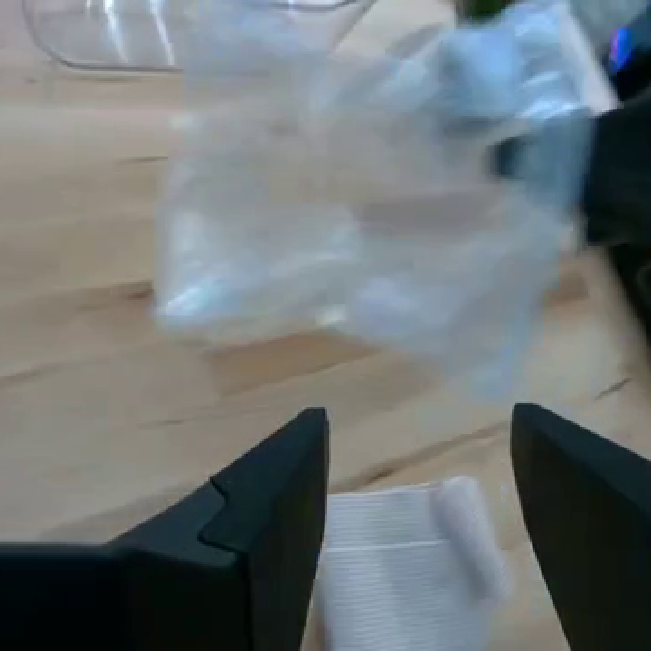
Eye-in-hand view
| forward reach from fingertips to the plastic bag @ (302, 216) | 36.2 cm |
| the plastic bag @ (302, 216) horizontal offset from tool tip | 5.7 cm left |
